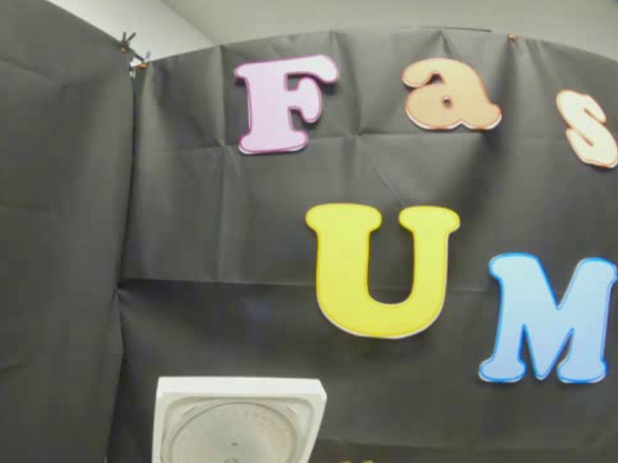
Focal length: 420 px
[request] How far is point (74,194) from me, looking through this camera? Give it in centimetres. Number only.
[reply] 97.7
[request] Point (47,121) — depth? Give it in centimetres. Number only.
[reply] 91.5
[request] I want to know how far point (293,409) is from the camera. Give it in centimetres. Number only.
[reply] 55.9
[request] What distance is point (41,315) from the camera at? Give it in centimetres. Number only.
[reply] 80.5
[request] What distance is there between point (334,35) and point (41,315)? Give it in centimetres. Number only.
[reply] 129.4
